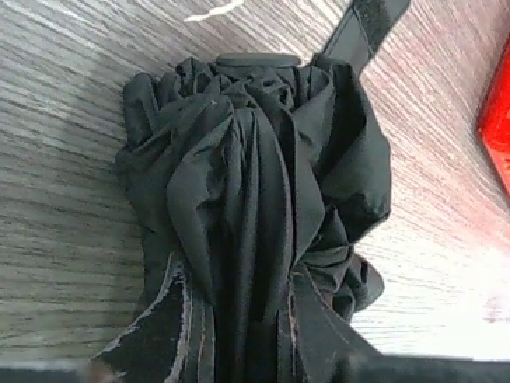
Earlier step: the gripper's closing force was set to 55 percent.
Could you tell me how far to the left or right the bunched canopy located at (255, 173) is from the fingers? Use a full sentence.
Centering the tool tip on the bunched canopy located at (255, 173) calls for a sideways translation of 0.3 cm to the right.
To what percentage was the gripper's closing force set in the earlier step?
The gripper's closing force was set to 55 percent.
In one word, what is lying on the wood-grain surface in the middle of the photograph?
Fabric
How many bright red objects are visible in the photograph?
One
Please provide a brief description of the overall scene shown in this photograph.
A bunched bundle of dark grey or black fabric, with a strap extending from its top, lies on a greyish surface with a wood-grain pattern. Part of a bright red object is visible at the right edge, and the dark shapes along the bottom appear to belong to the gripper.
